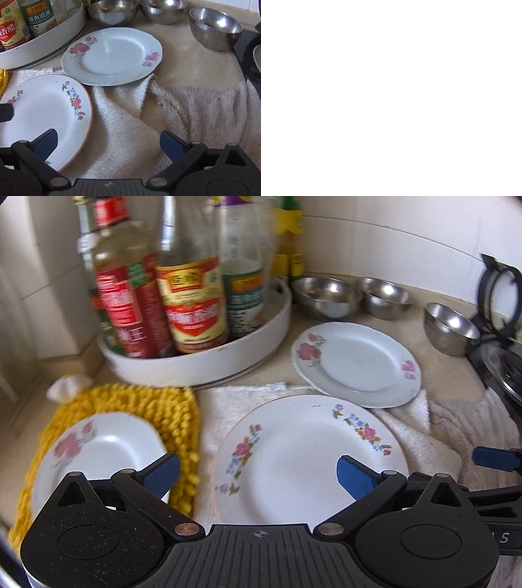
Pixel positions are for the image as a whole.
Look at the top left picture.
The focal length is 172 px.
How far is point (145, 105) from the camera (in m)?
0.215
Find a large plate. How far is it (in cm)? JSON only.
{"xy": [45, 114], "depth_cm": 22.3}
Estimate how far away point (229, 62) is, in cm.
24.9
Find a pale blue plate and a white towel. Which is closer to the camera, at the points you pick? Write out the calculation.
Pale blue plate: at (113, 55), depth ≈ 29.1 cm
White towel: at (187, 111), depth ≈ 19.2 cm
Compare the depths: 19.2 < 29.1
Closer to the camera: white towel
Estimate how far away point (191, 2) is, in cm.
38.4
